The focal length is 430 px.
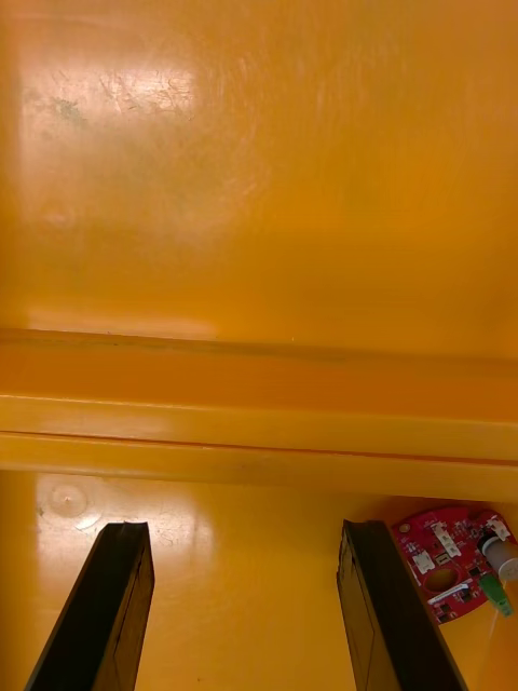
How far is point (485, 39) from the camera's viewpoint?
17.5 cm

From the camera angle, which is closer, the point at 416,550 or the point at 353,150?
the point at 353,150

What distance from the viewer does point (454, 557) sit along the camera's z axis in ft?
0.756

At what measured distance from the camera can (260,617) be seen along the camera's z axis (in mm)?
251

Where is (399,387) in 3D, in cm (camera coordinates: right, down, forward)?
(6.2, 2.1, 17.4)

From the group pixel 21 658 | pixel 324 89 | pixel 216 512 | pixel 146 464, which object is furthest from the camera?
pixel 21 658

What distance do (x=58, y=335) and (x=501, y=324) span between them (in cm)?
21.6

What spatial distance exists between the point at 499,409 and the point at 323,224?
0.347ft

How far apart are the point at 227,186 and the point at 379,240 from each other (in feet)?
0.243

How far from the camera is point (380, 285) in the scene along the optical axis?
0.202 meters

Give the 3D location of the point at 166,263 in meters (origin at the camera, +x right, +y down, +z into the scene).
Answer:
(-0.038, -0.033, 0.199)

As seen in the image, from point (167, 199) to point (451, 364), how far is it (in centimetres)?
15.6

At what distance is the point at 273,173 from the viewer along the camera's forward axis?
0.189 meters

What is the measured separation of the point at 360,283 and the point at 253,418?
3.58 inches

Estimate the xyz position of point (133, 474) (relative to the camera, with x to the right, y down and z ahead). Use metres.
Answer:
(-0.042, 0.051, 0.155)

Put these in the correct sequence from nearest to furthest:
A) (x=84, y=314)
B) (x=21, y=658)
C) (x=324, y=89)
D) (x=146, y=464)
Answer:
(x=146, y=464) → (x=324, y=89) → (x=84, y=314) → (x=21, y=658)

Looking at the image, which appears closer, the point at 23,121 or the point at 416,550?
the point at 23,121

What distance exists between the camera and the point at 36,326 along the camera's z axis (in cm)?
20.7

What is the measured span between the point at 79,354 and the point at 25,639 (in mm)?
202

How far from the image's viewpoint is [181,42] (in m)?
0.175

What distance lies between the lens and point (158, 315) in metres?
0.206

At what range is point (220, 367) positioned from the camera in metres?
0.183
